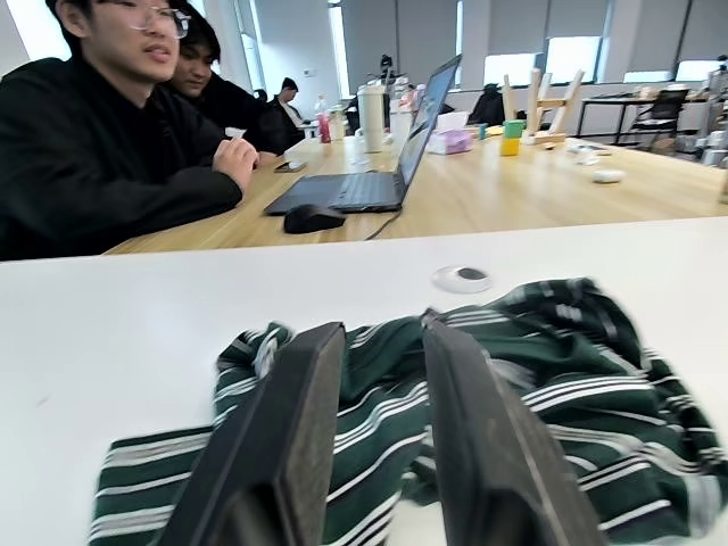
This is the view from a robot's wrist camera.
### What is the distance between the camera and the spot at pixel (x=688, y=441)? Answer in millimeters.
Close to 155 millimetres.

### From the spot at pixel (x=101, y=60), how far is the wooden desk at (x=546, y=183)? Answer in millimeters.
I'd say 843 millimetres.

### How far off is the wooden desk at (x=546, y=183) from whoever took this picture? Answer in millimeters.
It's about 615 millimetres away.

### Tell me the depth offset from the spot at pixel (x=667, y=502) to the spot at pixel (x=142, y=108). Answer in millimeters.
Roughly 578 millimetres.

